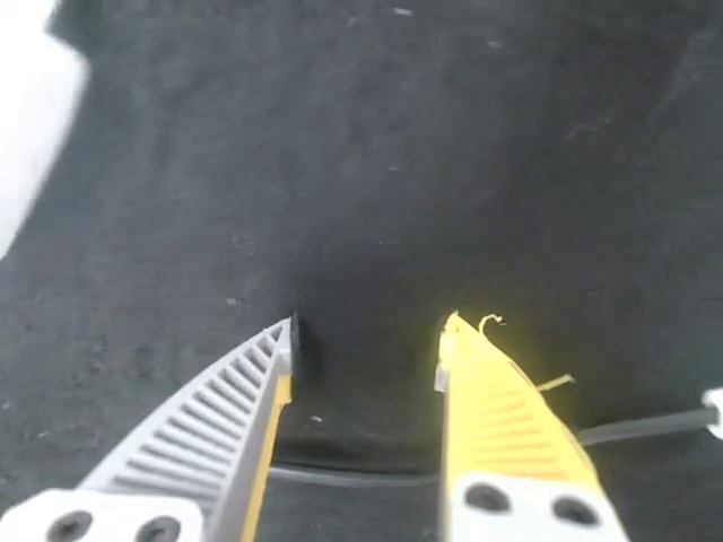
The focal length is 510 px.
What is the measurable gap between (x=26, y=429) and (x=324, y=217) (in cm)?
8.6

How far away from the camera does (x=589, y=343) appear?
0.126 meters

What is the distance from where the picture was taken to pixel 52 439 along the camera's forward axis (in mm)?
122

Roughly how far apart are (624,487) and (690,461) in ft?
0.061

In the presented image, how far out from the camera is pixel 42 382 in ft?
0.390

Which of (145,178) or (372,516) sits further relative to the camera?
(372,516)

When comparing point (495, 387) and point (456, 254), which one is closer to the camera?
point (495, 387)

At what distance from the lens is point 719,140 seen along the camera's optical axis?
0.117 metres

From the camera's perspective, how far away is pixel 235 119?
11.0 centimetres

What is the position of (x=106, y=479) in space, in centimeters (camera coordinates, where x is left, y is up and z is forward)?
(3.6, -3.2, 7.7)

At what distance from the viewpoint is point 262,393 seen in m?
0.097

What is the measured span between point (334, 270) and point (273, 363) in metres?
0.026

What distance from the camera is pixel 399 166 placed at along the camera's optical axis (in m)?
0.114

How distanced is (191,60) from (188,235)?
3.7 centimetres

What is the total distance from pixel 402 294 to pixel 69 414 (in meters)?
0.083

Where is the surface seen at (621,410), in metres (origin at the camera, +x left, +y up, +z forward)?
(-0.069, -0.037, 0.130)

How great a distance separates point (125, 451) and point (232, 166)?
6.0 cm

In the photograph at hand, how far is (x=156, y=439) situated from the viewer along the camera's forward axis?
0.279 feet

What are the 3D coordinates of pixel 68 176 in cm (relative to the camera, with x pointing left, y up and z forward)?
(6.0, 1.8, 11.0)

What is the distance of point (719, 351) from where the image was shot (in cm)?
12.8
